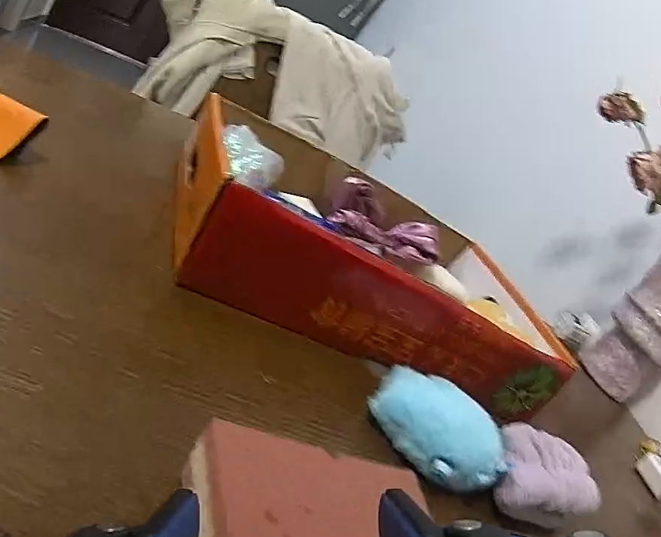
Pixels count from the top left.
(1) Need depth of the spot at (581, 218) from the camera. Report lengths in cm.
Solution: The camera is 112.4 cm from the spot at (581, 218).
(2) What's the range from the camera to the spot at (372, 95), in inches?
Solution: I'd say 46.2 in.
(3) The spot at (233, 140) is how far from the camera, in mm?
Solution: The camera is 446 mm from the spot at (233, 140).
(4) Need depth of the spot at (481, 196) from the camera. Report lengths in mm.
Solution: 1466 mm.
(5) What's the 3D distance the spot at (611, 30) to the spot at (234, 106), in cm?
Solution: Approximately 123.2 cm.
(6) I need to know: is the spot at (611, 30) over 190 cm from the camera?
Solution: No.
